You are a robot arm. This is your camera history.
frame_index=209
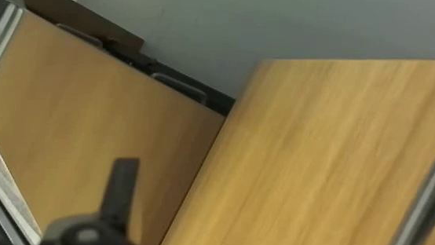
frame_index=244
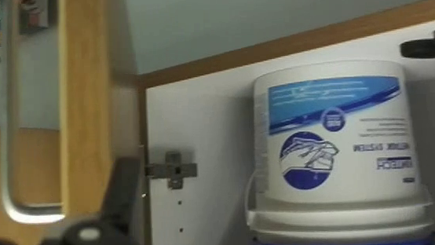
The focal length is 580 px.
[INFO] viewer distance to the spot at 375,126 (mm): 564
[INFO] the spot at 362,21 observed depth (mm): 500
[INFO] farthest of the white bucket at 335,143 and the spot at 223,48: spot at 223,48
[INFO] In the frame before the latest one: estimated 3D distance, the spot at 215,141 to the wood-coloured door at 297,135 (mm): 96
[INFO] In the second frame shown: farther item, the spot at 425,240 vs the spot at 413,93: spot at 413,93
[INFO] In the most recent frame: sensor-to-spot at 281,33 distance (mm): 947
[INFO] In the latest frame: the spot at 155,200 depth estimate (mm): 667
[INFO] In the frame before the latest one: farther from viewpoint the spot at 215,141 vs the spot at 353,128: spot at 215,141
